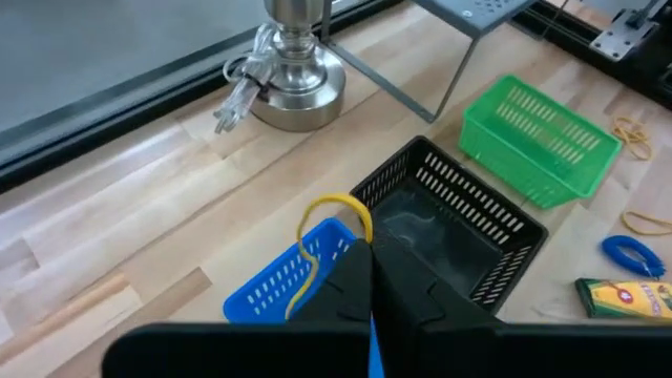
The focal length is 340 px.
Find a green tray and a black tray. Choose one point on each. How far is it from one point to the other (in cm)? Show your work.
Green tray: pixel (549, 152), depth ≈ 42.8 cm
Black tray: pixel (465, 230), depth ≈ 35.9 cm
Difference in the image plane ≈ 16.1 cm
Depth difference = 42.8 − 35.9 = 6.9 cm
Straight-line distance = √(difference in the image plane² + depth difference²) = √(16.1² + 6.9²) = 17.5 cm
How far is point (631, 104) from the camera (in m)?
0.509
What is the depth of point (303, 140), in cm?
40.1
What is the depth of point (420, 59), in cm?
50.6
